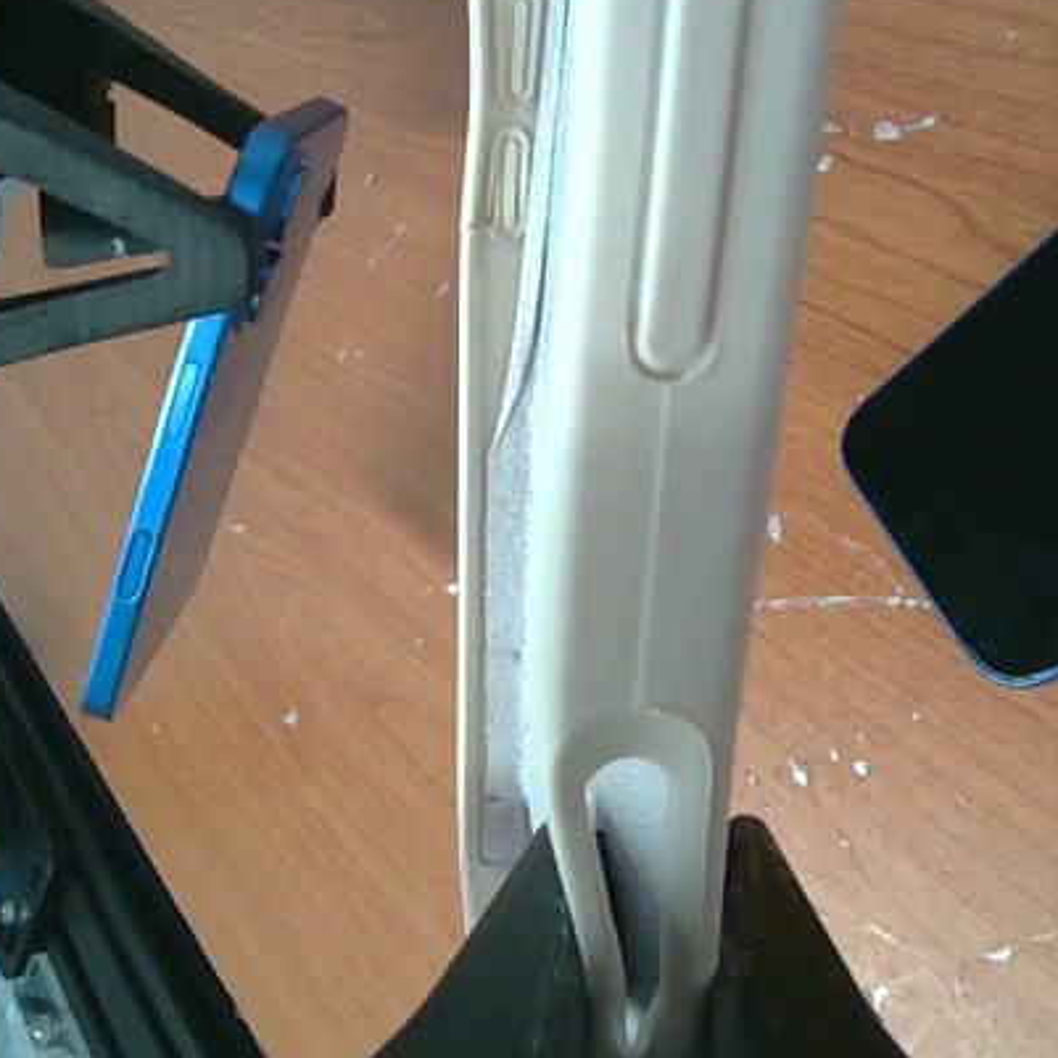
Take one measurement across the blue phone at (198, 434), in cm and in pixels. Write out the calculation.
Physical span ≈ 14.4 cm
Endpoints: (104, 716), (309, 103)
Span in pixels = √((309 - 104)² + (716 - 103)²) = 646 px
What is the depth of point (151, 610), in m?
0.232
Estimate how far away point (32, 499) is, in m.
0.517
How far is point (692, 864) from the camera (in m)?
0.061
